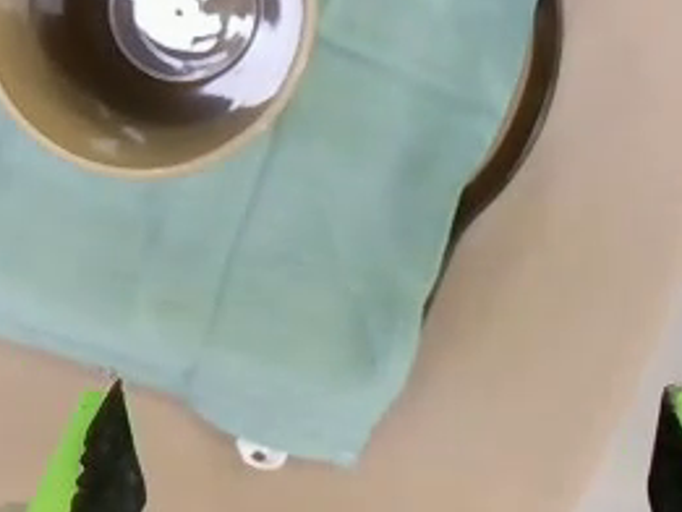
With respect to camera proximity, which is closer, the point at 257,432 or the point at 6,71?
the point at 6,71

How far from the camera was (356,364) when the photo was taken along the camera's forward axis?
1.329 feet

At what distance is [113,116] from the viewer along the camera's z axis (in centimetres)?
29.0

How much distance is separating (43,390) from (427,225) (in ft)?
0.626

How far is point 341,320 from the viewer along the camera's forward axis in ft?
1.318

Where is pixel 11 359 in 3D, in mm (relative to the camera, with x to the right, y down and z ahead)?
(-150, 50, 417)

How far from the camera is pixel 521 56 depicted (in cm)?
38.0

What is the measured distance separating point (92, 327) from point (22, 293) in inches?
1.34

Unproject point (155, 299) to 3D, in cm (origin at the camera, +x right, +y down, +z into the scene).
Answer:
(-7.9, 1.9, 39.8)

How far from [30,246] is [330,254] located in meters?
0.128

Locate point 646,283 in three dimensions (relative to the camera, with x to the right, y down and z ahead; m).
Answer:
(0.145, 0.015, 0.435)

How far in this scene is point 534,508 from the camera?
1.514 ft

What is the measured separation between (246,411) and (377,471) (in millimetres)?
71

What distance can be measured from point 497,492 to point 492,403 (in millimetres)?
49

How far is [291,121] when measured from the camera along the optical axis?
394 mm

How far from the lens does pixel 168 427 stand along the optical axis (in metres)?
0.433

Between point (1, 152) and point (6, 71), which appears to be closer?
point (6, 71)

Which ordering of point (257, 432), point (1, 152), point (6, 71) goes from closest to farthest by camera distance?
point (6, 71), point (1, 152), point (257, 432)

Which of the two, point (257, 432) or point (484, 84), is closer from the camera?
point (484, 84)

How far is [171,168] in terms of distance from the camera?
23.9 cm

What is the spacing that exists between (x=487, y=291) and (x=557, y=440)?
0.289ft

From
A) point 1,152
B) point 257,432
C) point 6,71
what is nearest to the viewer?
point 6,71

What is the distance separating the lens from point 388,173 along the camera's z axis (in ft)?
1.298
